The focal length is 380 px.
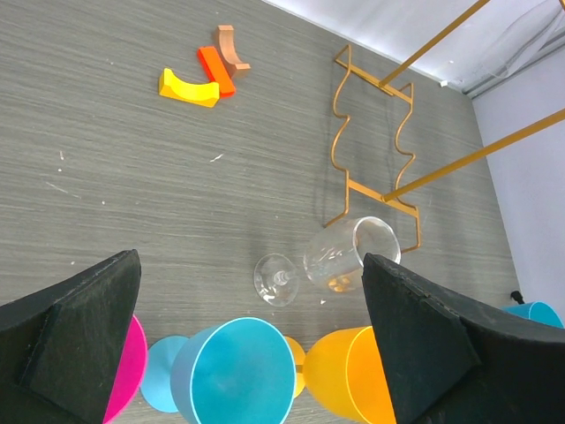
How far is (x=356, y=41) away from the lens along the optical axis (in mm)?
778

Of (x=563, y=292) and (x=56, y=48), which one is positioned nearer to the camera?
(x=56, y=48)

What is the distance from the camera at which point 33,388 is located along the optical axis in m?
0.075

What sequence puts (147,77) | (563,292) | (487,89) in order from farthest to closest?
1. (487,89)
2. (563,292)
3. (147,77)

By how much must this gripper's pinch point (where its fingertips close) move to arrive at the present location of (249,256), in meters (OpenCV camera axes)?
(-0.030, 0.038, 0.336)

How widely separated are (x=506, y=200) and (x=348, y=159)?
470 millimetres

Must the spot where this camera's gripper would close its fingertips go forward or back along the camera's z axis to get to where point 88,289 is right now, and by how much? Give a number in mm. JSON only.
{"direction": "back", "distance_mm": 48}

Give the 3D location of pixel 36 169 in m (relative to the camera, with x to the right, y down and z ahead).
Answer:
(-0.256, -0.045, 0.378)

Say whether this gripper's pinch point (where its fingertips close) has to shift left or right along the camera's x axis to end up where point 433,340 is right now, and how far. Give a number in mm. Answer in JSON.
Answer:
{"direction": "right", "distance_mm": 49}

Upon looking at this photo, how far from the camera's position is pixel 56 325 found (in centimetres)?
8.4

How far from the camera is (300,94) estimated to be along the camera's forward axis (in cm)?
63.4

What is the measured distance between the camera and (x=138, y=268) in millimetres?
146

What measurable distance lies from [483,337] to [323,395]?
301 mm

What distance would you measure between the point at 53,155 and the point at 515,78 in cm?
97.4

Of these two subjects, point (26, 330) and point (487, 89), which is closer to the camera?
point (26, 330)

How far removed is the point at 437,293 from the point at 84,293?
93 millimetres

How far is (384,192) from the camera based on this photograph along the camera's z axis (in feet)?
2.203

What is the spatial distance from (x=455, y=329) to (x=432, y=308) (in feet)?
0.035

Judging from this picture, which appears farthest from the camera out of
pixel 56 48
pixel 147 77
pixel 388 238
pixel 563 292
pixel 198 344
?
pixel 563 292

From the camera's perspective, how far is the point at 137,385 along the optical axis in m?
0.224

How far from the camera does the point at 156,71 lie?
1.627ft

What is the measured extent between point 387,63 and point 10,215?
0.742 metres

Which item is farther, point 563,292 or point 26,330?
point 563,292

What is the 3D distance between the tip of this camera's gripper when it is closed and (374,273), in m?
0.047

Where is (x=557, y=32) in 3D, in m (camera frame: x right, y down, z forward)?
(0.568, -0.373, 0.825)

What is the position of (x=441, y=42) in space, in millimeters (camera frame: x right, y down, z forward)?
(336, -359, 828)

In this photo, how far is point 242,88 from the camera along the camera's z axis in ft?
1.867
